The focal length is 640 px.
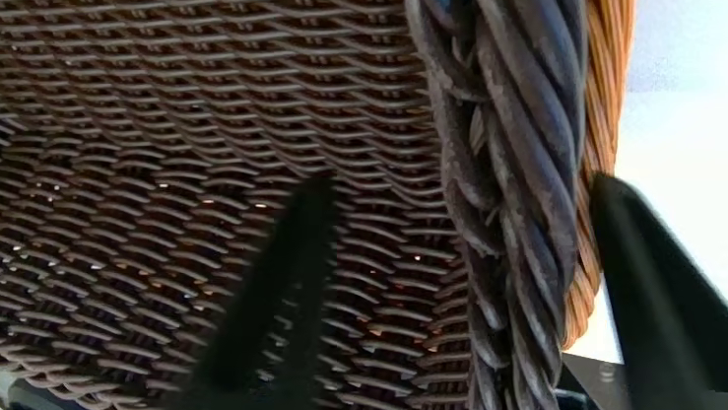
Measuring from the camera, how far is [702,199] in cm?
23.7

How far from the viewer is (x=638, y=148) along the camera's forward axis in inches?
9.23

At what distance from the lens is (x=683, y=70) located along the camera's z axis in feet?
0.690

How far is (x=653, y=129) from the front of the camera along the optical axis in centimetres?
22.8

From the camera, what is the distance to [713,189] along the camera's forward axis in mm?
233

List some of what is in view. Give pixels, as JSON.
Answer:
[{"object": "orange wall", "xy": [607, 11]}]

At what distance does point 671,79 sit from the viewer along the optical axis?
0.214m

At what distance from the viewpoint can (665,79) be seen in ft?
0.704

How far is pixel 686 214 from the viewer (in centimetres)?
24.3
